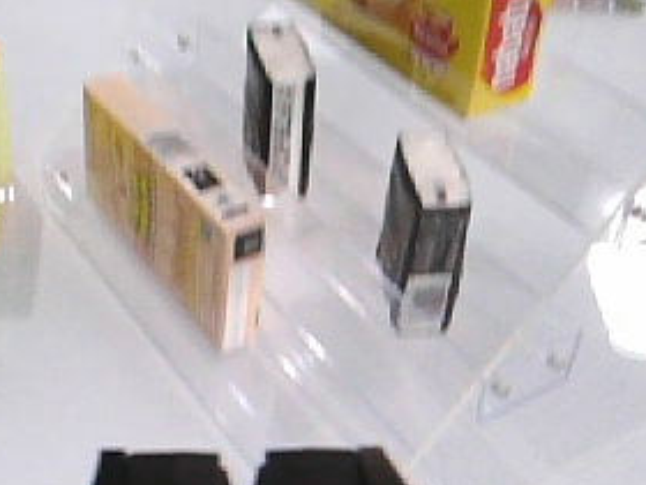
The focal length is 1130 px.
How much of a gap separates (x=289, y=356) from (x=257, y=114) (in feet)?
0.419

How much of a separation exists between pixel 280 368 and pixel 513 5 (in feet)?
0.709

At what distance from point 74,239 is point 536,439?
27.2cm

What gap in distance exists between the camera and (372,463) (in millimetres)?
111

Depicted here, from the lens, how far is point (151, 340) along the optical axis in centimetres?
58.4

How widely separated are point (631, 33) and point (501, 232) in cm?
28.6

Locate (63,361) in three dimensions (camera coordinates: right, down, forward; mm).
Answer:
(-131, 60, 566)

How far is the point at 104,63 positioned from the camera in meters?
0.786

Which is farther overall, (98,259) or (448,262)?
(98,259)

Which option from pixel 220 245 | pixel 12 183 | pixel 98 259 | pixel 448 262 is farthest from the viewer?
pixel 12 183

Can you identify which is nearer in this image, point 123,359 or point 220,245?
point 220,245

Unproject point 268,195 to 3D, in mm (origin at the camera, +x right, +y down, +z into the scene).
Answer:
(-27, -23, 558)

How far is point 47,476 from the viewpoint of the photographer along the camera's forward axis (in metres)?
0.511

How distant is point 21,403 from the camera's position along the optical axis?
54.2 cm

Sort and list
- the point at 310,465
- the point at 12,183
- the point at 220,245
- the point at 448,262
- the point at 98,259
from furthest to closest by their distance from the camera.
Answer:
the point at 12,183
the point at 98,259
the point at 220,245
the point at 448,262
the point at 310,465

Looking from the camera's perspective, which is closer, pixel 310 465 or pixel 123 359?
pixel 310 465

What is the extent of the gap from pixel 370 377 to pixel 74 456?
0.154 metres

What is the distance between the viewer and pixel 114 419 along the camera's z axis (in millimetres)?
542

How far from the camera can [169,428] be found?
54.1cm

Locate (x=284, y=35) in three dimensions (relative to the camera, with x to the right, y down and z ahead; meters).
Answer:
(-0.018, -0.099, 0.545)

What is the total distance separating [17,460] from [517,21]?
29.5cm

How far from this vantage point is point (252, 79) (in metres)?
0.545

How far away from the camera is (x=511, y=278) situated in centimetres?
65.6
